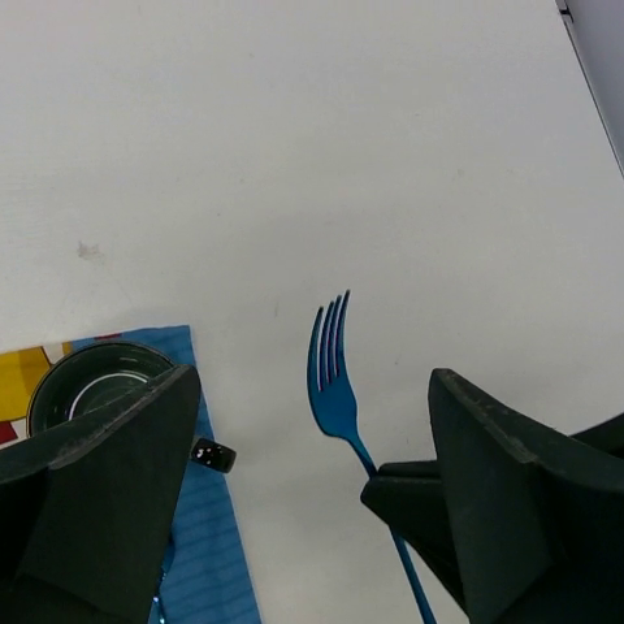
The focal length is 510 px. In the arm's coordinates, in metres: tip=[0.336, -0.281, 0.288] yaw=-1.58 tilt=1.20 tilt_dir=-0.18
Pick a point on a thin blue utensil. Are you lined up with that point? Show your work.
Thin blue utensil: at (333, 403)
Spot straight below the gripper: (189, 430)
Error right in the image ≈ 0.023 m
Error up in the image ≈ -0.002 m
Image right, in the arm's axes = (cos(yaw), sin(yaw)) = (cos(-1.58), sin(-1.58)) = (-0.009, -1.000)
Image up, in the arm's axes = (-sin(yaw), cos(yaw)) = (1.000, -0.009)
Move = error right × image right + error up × image up = 0.023 × (-0.009, -1.000) + (-0.002) × (1.000, -0.009) = (-0.002, -0.023) m
Target = tip + move = (0.336, -0.281) + (-0.002, -0.023) = (0.334, -0.304) m
Length of the move = √((-0.002)² + (-0.023)²) = 0.023 m
Lined up (within 0.02 m)? 0.023 ≥ 0.02, so no
